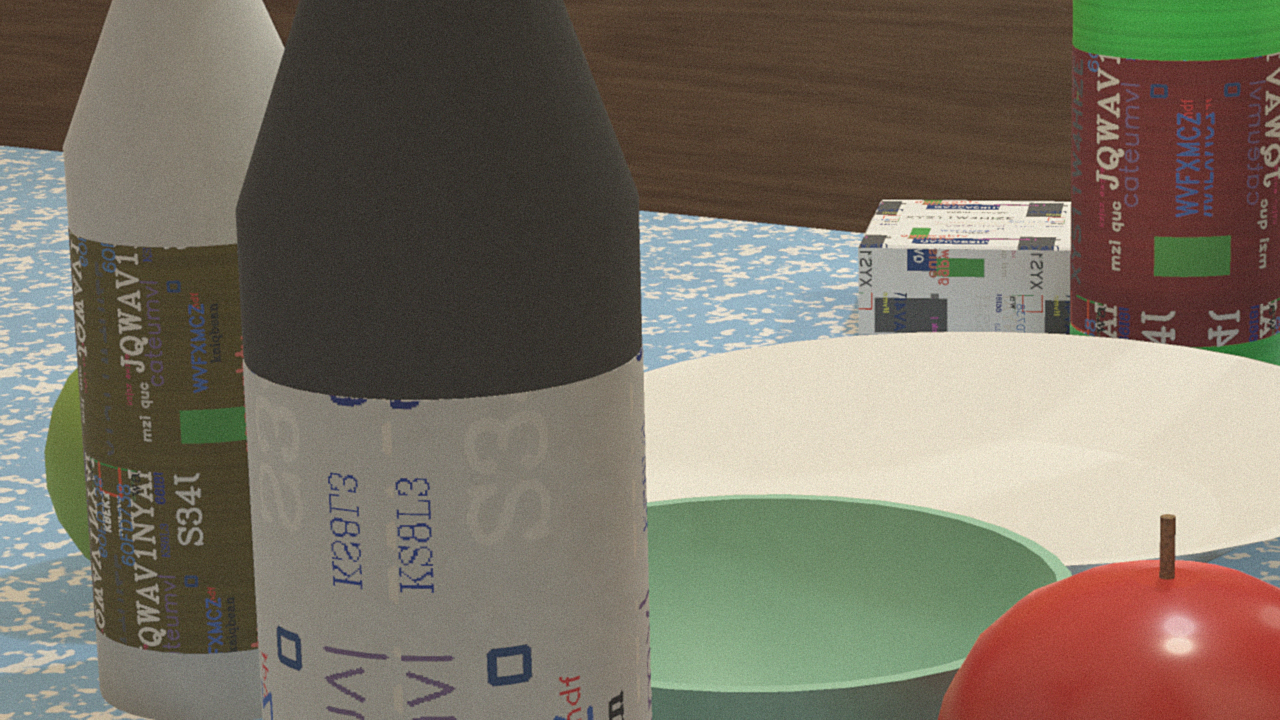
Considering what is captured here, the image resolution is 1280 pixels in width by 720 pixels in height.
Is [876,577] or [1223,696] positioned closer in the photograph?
[1223,696]

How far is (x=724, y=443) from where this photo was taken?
825 mm

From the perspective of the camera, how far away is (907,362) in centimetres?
86.8

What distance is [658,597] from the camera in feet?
2.152

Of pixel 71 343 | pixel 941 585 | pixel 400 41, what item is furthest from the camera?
pixel 71 343

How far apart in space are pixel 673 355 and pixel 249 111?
326 millimetres

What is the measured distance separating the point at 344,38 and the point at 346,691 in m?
0.095

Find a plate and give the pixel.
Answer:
(987, 435)

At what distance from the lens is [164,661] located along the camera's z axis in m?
0.662

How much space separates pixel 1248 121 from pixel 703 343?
181mm

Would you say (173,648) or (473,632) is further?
(173,648)

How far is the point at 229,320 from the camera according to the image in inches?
25.35

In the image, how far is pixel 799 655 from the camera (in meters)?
0.653

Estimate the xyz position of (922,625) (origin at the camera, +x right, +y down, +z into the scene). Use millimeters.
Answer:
(56, 53, 645)

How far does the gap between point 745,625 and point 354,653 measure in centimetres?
19.5

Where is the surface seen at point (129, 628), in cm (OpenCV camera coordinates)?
(-10.4, 5.5, 66.4)

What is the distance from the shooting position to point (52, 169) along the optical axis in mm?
1259

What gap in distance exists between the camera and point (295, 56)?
46.8 centimetres
